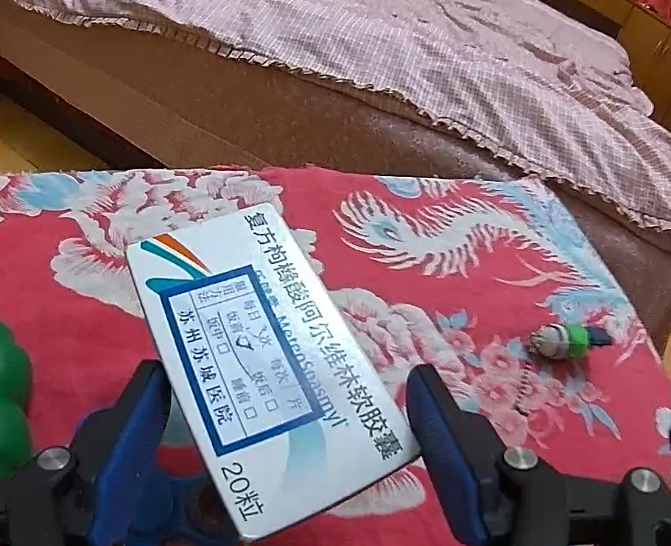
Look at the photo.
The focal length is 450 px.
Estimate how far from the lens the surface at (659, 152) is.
57.1 cm.
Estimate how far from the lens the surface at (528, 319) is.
24.7 cm.
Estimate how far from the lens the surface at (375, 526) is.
15.3 cm.
